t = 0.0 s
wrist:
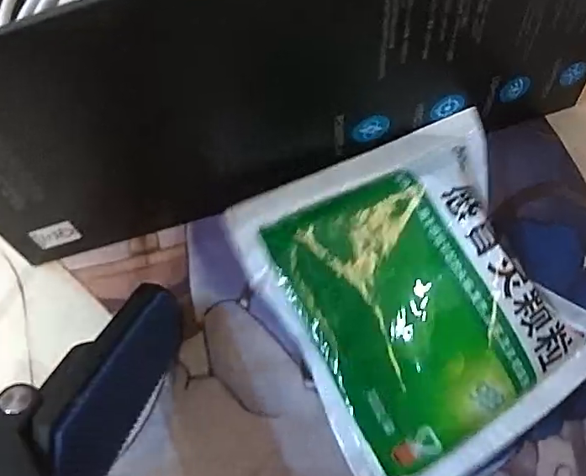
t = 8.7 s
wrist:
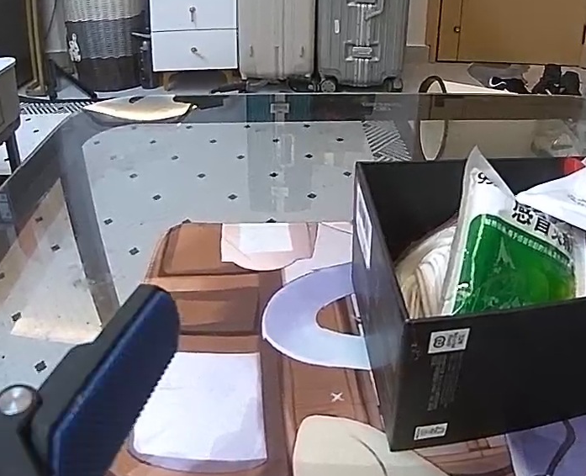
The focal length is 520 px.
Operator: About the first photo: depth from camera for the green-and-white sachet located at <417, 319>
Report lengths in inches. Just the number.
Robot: 4.2
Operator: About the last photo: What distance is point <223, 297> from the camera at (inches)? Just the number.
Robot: 11.1
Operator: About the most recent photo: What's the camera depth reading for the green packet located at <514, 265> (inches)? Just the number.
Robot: 6.9
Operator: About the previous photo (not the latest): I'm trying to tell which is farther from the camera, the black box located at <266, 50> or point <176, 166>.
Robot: point <176, 166>
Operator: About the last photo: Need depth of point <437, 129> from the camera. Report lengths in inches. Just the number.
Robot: 20.4
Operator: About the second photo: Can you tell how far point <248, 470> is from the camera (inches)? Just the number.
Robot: 7.5
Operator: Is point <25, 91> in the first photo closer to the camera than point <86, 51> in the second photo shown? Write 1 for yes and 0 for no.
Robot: 1
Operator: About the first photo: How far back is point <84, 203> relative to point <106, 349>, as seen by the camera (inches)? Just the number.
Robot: 1.0
